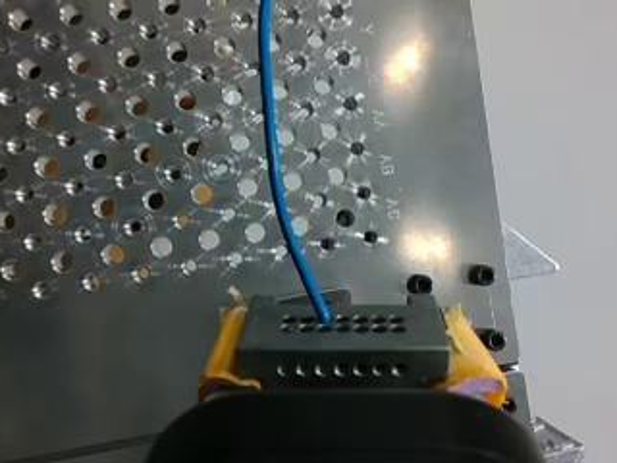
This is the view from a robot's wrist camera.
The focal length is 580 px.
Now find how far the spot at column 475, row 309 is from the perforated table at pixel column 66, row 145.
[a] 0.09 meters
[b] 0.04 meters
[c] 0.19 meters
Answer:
[c]
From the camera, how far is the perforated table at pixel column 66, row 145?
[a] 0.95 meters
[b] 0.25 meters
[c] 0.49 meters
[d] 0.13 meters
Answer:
[b]
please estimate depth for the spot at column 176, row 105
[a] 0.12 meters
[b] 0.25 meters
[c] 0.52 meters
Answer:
[b]
